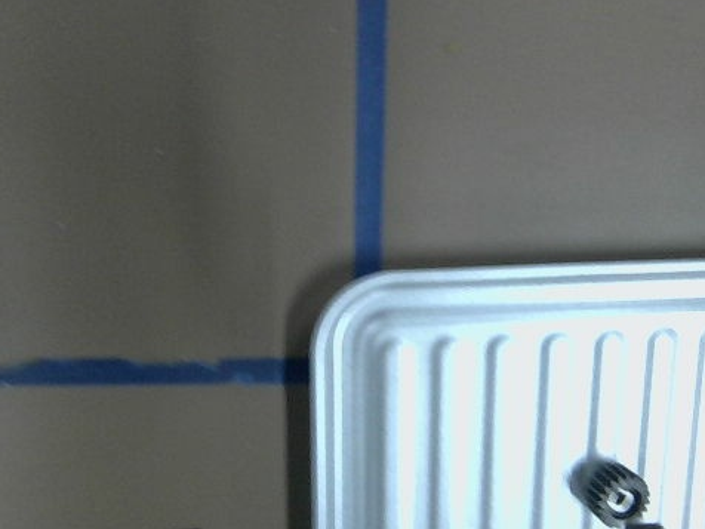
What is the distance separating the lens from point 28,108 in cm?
22.2

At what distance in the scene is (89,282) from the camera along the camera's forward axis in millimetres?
231

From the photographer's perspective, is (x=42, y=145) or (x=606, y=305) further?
(x=606, y=305)

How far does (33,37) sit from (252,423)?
0.14 meters

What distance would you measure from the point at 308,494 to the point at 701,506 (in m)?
0.15

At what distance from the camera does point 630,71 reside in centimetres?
23.9

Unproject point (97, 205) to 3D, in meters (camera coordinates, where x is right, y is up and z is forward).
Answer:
(-0.084, 0.019, 0.228)

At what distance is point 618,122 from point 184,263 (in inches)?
6.18

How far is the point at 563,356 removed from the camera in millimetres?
247

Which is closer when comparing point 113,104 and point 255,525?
point 113,104

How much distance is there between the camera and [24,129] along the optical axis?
0.22 meters

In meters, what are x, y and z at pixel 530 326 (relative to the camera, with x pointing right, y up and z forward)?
(0.064, -0.022, 0.244)

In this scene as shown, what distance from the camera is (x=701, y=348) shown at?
0.823ft

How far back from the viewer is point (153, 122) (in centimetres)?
22.7

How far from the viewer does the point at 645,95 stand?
0.24 metres

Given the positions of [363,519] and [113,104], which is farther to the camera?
[363,519]

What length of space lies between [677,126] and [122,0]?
0.626ft

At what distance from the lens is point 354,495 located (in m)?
0.25

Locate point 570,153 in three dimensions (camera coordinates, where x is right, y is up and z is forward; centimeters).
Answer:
(7.6, 3.9, 24.1)

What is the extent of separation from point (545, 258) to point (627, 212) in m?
0.03

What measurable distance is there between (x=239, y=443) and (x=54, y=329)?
0.07 m
